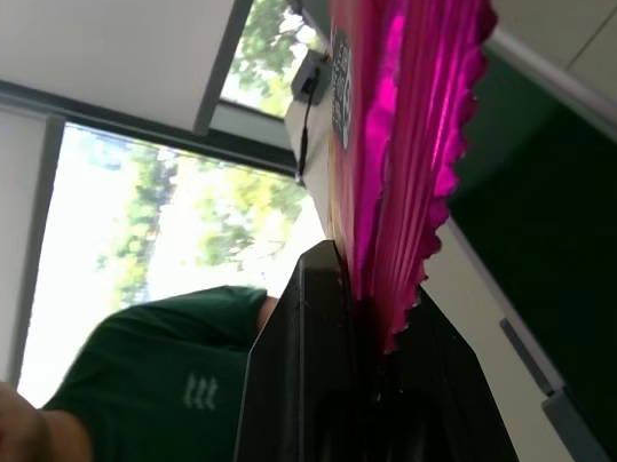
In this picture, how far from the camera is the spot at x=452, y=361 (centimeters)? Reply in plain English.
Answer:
6.7 cm or so.
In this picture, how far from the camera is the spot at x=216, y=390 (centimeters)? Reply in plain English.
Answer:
67.2 cm or so.
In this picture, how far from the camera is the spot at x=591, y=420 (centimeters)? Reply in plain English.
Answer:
16.0 cm or so.
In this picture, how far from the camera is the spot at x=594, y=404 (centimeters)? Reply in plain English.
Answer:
16.0 cm or so.
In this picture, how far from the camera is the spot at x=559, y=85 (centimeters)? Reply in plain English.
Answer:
19.5 cm or so.
